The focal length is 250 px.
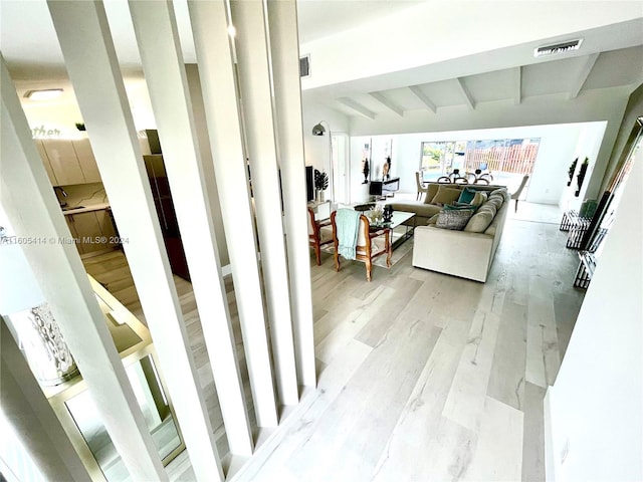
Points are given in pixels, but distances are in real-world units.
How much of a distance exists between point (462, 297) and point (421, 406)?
59.0 inches

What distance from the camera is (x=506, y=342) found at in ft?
6.82

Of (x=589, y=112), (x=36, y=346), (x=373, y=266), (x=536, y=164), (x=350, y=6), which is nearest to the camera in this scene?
(x=36, y=346)

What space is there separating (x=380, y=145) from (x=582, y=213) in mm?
6545

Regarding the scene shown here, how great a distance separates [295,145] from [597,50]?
2.40 metres

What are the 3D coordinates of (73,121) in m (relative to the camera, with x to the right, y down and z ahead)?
(-3.99, -1.93, 4.05)

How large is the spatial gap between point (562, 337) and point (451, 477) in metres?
1.66

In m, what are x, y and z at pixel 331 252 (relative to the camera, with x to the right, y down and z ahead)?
(0.14, 0.17, 3.71)

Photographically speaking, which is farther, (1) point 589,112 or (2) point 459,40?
(1) point 589,112

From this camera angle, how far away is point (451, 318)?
238cm

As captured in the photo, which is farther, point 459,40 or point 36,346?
point 459,40

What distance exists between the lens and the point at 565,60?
299 cm

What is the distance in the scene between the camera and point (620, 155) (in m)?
3.65

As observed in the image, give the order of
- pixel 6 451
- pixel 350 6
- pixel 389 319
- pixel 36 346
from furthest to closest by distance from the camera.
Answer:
pixel 389 319 > pixel 350 6 > pixel 36 346 > pixel 6 451

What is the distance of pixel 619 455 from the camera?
736 millimetres

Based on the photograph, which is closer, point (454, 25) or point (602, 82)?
point (454, 25)

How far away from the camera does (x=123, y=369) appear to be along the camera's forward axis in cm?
79

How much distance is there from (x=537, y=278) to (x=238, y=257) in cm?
361

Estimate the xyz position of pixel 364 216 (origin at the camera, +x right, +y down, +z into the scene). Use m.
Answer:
(0.49, -0.28, 2.91)

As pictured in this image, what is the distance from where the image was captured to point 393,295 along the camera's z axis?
279 cm

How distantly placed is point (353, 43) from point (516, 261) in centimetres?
346

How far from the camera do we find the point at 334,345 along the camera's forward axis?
211cm

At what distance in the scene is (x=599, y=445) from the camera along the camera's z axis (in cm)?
86
